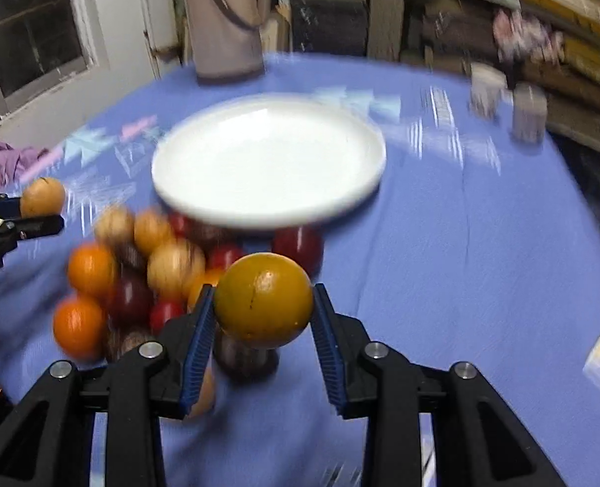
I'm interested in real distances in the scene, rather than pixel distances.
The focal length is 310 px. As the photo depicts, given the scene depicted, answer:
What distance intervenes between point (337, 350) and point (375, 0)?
155.9cm

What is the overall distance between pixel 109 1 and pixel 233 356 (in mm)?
1692

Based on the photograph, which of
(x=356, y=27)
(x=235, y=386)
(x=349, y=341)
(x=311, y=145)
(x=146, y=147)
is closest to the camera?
(x=349, y=341)

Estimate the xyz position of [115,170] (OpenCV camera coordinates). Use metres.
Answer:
(-0.250, -0.097, 0.351)

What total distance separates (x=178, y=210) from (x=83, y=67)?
152.2cm

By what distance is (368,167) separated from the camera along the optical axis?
0.30 m

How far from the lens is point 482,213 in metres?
0.28

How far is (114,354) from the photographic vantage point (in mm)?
161

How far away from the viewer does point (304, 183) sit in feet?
1.01

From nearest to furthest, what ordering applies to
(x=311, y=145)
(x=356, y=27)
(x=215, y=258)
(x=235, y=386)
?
(x=235, y=386) → (x=215, y=258) → (x=311, y=145) → (x=356, y=27)

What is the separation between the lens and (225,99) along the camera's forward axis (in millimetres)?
502

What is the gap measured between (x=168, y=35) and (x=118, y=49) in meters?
0.36

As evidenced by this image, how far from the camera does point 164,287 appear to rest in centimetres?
19.7

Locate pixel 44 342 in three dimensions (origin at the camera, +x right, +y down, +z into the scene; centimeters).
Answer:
(-20.6, 9.0, 17.7)

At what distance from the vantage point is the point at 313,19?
1220 mm

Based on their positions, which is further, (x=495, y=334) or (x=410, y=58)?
(x=410, y=58)

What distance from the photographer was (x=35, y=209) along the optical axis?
0.538ft

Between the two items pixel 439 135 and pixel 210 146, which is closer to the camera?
pixel 210 146

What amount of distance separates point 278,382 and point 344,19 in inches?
61.12

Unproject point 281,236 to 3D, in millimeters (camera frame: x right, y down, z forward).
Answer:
(-14, -5, 223)

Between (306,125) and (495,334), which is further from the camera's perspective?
(306,125)

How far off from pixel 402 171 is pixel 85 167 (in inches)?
17.28

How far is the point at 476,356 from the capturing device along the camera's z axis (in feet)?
0.60
